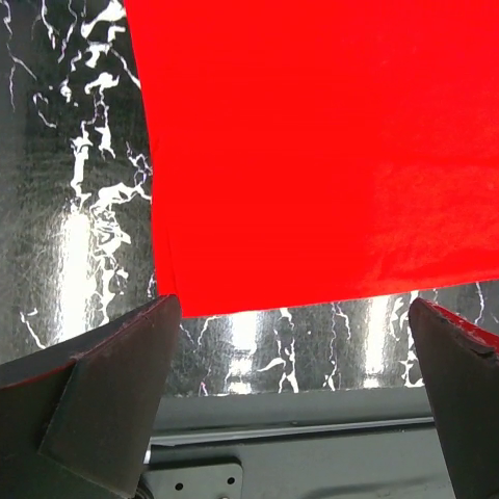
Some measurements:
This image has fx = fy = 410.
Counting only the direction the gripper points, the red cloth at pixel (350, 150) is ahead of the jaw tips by 0.20 m.
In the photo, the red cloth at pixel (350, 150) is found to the right of the gripper.
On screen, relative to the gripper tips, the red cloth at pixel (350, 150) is higher.
